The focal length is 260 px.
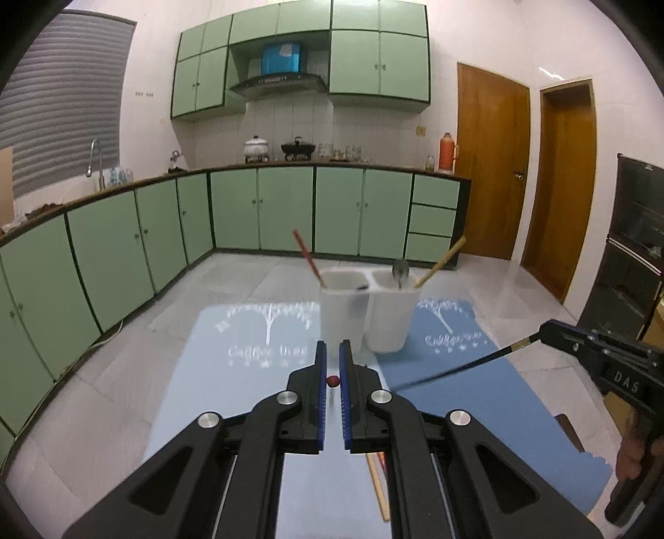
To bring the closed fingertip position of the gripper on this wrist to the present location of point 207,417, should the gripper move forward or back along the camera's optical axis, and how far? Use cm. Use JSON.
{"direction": "back", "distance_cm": 6.6}

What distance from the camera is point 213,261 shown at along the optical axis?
201.5cm

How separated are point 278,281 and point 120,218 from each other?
3.714 feet

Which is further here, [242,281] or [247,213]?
[247,213]

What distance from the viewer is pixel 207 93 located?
1.60 m

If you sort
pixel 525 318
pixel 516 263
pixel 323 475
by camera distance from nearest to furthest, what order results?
pixel 323 475 → pixel 525 318 → pixel 516 263

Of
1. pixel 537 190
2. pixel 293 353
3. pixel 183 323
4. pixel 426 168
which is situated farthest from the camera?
pixel 537 190

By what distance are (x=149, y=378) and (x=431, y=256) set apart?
2068 millimetres

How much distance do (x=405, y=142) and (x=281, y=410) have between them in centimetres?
248.2

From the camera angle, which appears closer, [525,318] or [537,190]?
[525,318]

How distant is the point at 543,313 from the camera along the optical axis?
141.6cm

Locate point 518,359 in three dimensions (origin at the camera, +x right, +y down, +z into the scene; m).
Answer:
(0.994, 0.413, 1.038)

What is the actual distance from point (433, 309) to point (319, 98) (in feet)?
7.56

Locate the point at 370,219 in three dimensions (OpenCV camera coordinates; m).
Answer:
(0.295, -0.477, 1.902)

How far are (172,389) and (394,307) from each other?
0.36m

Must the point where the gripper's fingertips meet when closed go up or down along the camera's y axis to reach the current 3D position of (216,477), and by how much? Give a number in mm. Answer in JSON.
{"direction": "down", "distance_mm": 20}

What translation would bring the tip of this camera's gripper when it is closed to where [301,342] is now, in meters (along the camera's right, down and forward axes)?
(-0.052, 0.068, 0.294)

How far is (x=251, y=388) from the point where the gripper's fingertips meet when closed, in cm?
25.4

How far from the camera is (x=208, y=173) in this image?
186.0 centimetres

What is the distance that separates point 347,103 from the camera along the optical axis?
6.065 feet

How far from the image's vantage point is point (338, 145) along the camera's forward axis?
213.5cm

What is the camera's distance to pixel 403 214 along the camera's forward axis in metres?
1.84

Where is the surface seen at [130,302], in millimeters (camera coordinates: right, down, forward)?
(-1210, 125, 1167)

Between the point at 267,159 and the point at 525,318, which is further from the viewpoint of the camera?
the point at 267,159

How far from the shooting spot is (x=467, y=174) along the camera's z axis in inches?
82.08

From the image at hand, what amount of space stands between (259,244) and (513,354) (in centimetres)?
204.4

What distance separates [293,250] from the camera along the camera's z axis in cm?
210.7
